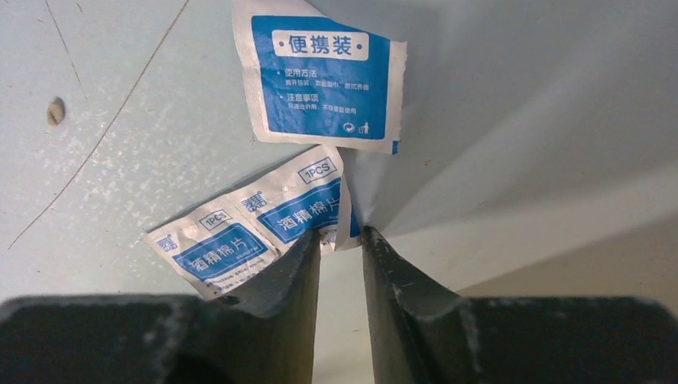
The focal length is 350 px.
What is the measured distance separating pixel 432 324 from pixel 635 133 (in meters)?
0.12

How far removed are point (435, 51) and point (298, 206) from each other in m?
0.07

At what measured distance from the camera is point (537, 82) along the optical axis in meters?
0.11

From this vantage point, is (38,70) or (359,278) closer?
(38,70)

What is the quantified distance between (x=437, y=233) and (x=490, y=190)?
2.8 centimetres

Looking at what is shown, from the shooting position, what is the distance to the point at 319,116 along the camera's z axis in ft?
0.36

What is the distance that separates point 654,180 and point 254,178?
0.15 meters

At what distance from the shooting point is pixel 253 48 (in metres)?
0.10

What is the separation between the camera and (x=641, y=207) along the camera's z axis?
0.448 feet

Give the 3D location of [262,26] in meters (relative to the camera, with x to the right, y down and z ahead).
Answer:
(-0.021, -0.046, 0.097)

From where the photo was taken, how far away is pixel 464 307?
3.8cm

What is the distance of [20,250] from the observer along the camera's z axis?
161 mm

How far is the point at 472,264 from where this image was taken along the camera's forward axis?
0.522 feet

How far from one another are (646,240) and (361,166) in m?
0.13

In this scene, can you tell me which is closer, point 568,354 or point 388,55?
point 568,354

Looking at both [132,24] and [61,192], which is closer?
[132,24]

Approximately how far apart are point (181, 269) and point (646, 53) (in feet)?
0.63

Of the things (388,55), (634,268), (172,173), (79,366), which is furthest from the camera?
(634,268)

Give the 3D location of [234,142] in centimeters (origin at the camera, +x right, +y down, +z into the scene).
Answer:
(-3.7, -1.7, 12.4)

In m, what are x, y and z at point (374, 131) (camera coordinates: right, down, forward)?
(0.011, -0.019, 0.110)

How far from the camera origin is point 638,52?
10.1 cm

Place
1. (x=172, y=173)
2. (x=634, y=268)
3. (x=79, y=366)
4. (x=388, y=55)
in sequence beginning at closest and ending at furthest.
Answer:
(x=79, y=366), (x=388, y=55), (x=172, y=173), (x=634, y=268)

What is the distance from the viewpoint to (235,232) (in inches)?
5.93
